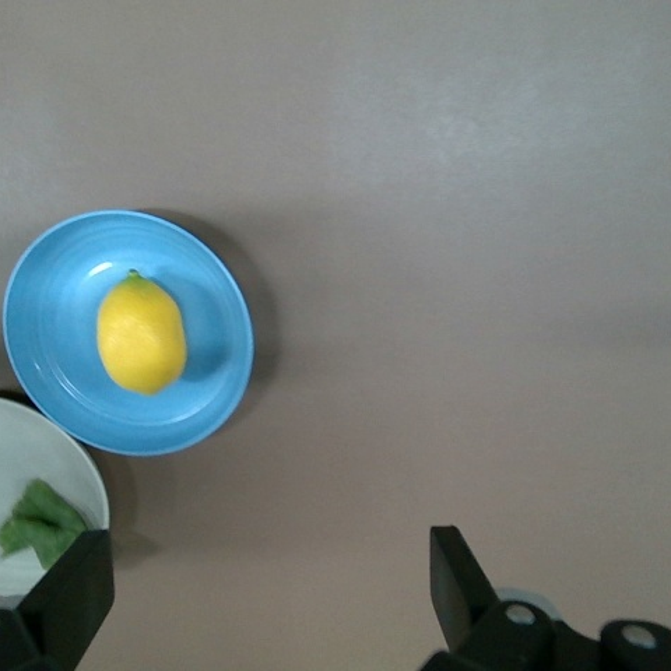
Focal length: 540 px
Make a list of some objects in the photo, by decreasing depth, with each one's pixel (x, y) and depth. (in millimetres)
blue plate: [55, 291], 420 mm
yellow lemon: [140, 330], 373 mm

